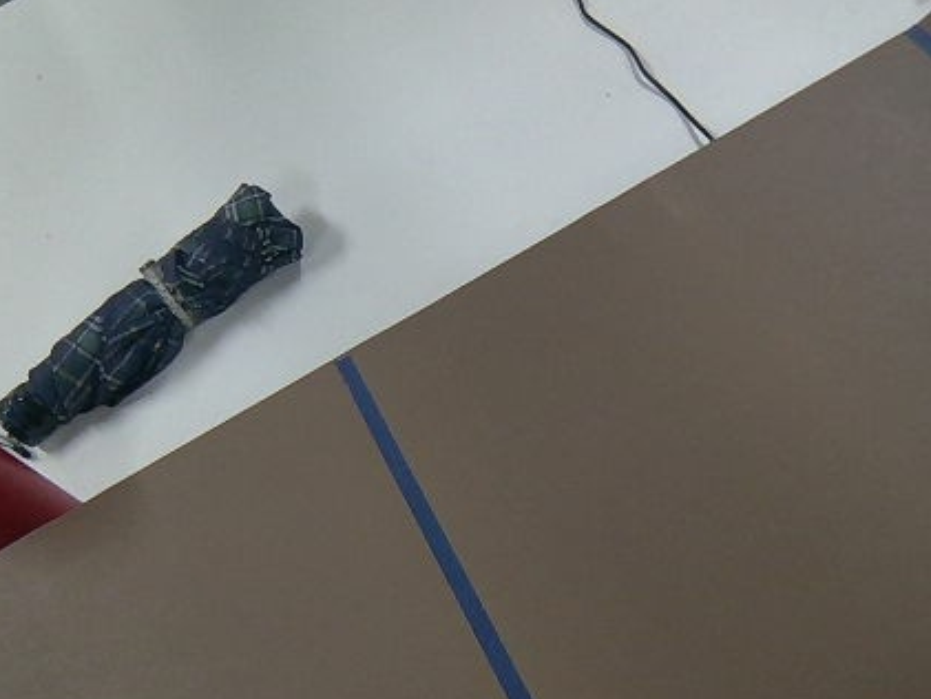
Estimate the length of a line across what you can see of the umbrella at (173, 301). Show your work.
True size ≈ 24.5 cm
Endpoints: (11, 434), (280, 214)
Size in pixels = √((280 − 11)² + (434 − 214)²) = 348 px
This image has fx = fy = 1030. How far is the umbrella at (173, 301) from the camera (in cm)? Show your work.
Distance from the camera = focal length × true size / size in pixels = 1030 × 24.5 / 348 = 72.5 cm
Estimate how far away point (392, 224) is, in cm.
77.9
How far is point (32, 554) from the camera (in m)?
0.579
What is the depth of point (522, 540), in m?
0.529
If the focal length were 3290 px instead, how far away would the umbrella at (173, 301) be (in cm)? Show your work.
Distance from the camera = focal length × true size / size in pixels = 3290 × 24.5 / 348 = 231.6 cm
